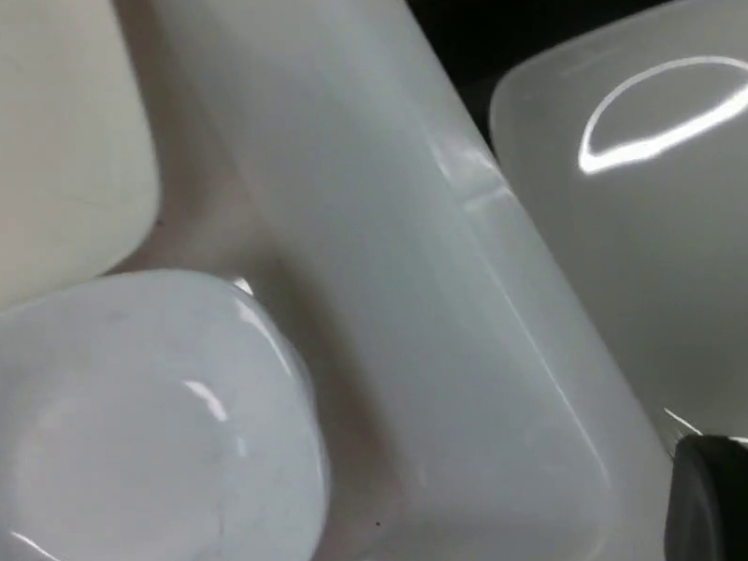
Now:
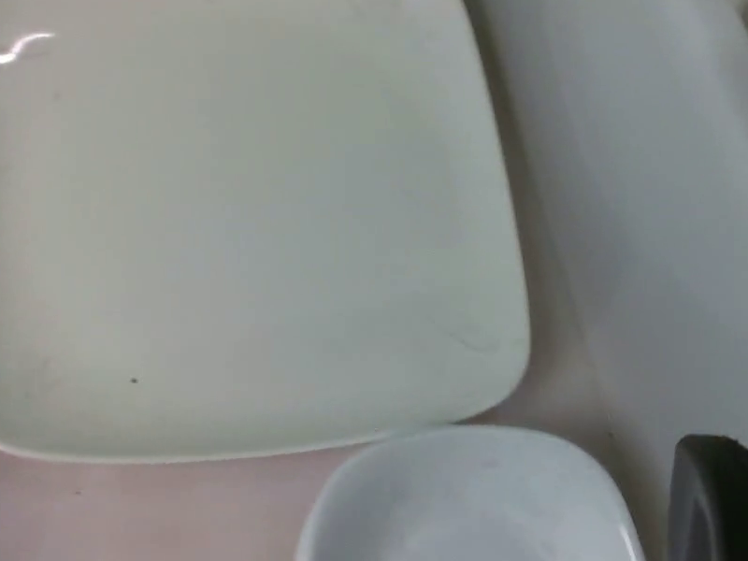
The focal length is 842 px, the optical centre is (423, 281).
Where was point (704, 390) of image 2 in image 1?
[321, 185]
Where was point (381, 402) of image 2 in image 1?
[0, 283]
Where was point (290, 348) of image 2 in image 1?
out of view
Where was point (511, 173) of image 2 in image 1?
[120, 8]
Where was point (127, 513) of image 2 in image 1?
out of view
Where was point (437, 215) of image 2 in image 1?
[33, 66]
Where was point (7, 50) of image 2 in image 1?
out of view
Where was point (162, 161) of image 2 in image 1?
out of view
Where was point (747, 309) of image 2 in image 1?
[319, 81]
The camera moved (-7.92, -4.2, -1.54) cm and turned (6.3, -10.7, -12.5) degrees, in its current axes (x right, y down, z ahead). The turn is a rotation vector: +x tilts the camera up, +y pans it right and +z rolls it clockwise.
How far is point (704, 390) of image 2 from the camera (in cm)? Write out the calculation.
Same point in image 1: (321, 185)
Lens distortion: small
Without the rotation = (321, 185) rotated by (-6.3, 10.7, 12.5) degrees = (491, 275)
Shift in x = 491 - 704 = -213 px
Pixels from centre = 491 - 423 = 68 px
Depth = (focal length * move right - pixels from centre * move ahead) / shift = (842 * (-7.92) - 68 * (-1.54)) / (-213) = (-6668.64 - (-104.72)) / (-213) = -6563.92 / (-213) = 30.8 cm
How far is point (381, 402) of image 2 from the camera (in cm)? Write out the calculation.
Same point in image 1: (0, 283)
Lens distortion: small
Without the rotation = (0, 283) rotated by (-6.3, 10.7, 12.5) degrees = (180, 303)
Shift in x = 180 - 381 = -201 px
Pixels from centre = 180 - 423 = -243 px
Depth = (focal length * move right - pixels from centre * move ahead) / shift = (842 * (-7.92) - (-243) * (-1.54)) / (-201) = (-6668.64 - 374.22) / (-201) = -7042.86 / (-201) = 35.0 cm
